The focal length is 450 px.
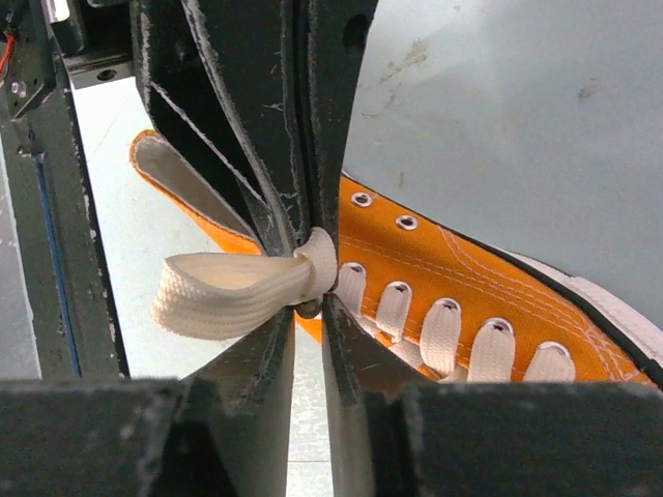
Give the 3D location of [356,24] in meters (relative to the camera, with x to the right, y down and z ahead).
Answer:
(0.006, -0.050, 0.100)

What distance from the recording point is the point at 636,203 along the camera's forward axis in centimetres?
16.1

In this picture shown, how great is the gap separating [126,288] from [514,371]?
27.6 cm

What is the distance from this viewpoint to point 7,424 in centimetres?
3.1

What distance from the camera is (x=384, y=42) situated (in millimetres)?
208

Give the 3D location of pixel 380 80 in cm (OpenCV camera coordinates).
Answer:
(2.3, -7.9, 21.0)

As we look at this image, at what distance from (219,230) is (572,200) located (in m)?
0.14

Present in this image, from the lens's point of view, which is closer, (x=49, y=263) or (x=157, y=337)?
(x=157, y=337)

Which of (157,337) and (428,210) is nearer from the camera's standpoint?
(428,210)

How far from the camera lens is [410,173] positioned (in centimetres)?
20.4

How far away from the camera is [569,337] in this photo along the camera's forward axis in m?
0.14

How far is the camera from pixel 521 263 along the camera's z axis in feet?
0.51

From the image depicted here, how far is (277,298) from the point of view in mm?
115

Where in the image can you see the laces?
(227, 295)

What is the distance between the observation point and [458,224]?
0.636 feet

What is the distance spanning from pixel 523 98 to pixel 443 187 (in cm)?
4.6
